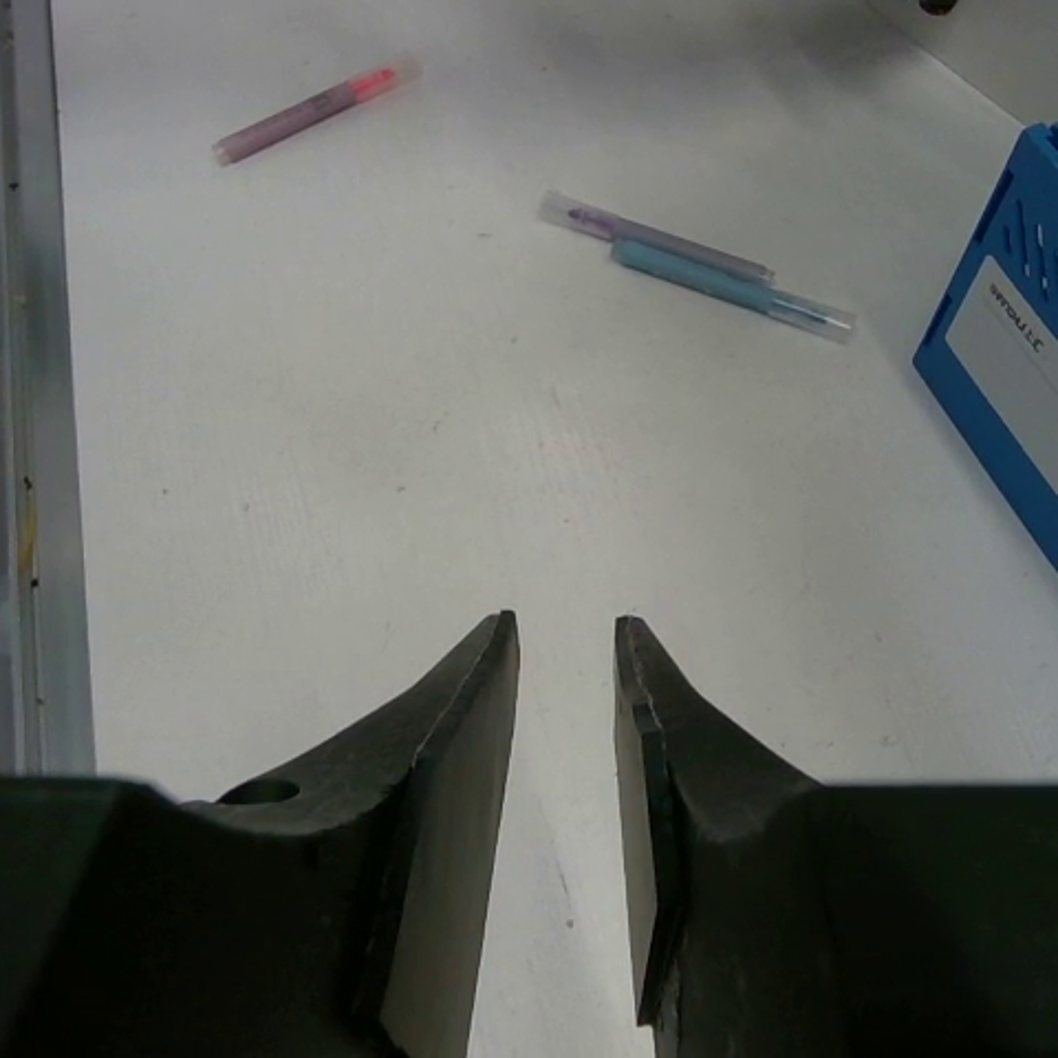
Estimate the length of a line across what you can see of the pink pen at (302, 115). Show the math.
True size ≈ 12.1 cm
Edges: (217, 155), (415, 63)
Size in the image = √((415 - 217)² + (155 - 63)²) = 218 px
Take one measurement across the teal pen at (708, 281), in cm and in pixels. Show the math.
True size ≈ 11.8 cm
Edges: (614, 250), (852, 330)
Size in the image = √((852 - 614)² + (330 - 250)²) = 251 px
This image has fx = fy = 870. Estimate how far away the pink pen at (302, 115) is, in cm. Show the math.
Depth = focal length × true size / size in the image = 870 × 12.1 / 218 = 48.3 cm
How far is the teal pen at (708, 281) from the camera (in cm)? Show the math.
Depth = focal length × true size / size in the image = 870 × 11.8 / 251 = 40.9 cm
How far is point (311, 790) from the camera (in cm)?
7.6
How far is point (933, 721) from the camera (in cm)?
32.1
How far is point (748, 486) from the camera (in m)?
0.364
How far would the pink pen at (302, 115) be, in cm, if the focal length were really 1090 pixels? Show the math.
Depth = focal length × true size / size in the image = 1090 × 12.1 / 218 = 60.5 cm
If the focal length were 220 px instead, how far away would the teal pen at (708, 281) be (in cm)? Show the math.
Depth = focal length × true size / size in the image = 220 × 11.8 / 251 = 10.3 cm
